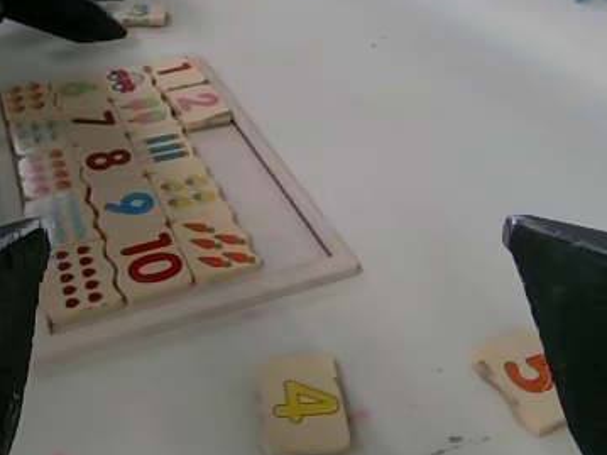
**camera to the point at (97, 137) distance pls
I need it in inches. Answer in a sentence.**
In this image, the depth of the point at (97, 137) is roughly 12.6 inches.

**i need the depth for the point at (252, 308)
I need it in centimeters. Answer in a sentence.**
Looking through the camera, the point at (252, 308) is about 24.8 centimeters away.

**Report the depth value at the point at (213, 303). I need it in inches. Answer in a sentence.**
From the lens, the point at (213, 303) is about 9.7 inches away.

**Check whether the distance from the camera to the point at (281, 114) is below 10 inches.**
no

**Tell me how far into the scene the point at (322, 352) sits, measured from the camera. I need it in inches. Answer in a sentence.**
The depth of the point at (322, 352) is 9.3 inches.

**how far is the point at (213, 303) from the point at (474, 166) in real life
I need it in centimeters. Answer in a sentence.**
In the real scene, the point at (474, 166) and the point at (213, 303) are separated by 15.0 centimeters, point to point.

